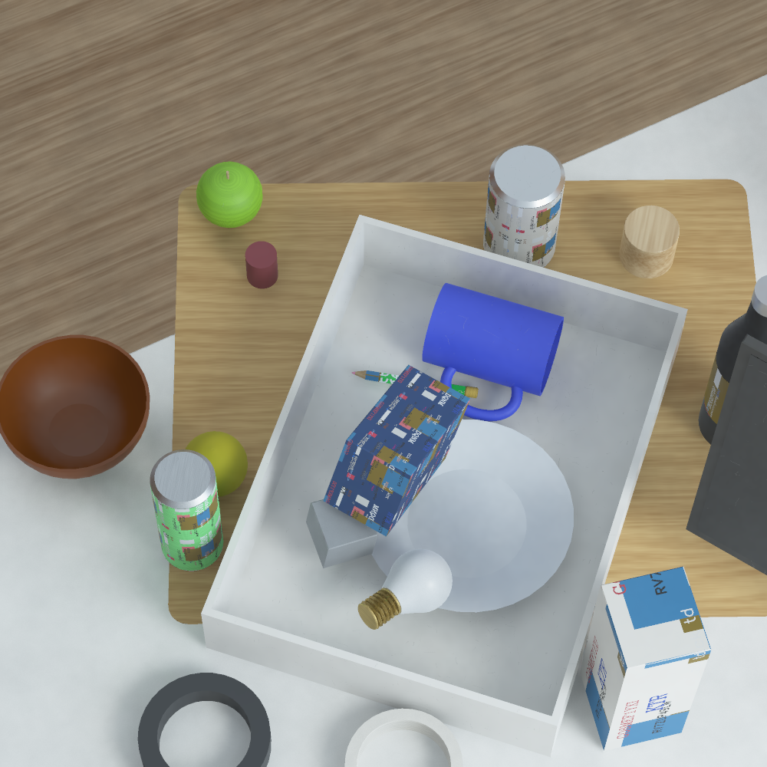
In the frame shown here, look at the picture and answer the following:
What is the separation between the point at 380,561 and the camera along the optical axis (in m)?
1.988

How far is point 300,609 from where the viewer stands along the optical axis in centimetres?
199.1

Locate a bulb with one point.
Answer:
(409,588)

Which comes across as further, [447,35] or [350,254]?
[447,35]

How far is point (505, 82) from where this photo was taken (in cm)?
304.5

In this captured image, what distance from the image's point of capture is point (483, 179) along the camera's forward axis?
2.976 m

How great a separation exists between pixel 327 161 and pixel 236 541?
112.4 centimetres

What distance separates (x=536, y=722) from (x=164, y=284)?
1.162 meters

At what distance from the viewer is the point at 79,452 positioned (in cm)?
205.7

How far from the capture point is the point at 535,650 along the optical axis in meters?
1.976

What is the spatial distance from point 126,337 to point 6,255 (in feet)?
0.626

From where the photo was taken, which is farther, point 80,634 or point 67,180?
point 67,180

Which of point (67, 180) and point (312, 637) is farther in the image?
point (67, 180)

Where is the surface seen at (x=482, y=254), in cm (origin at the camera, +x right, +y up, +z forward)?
(8.7, 11.3, 207.2)

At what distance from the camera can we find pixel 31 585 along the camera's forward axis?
2.002m

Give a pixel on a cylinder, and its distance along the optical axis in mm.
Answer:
(649, 241), 2113 mm

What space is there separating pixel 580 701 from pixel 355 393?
34.1cm

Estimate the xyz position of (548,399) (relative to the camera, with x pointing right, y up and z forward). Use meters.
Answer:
(0.145, -0.014, 2.087)

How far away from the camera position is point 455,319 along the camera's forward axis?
6.700ft
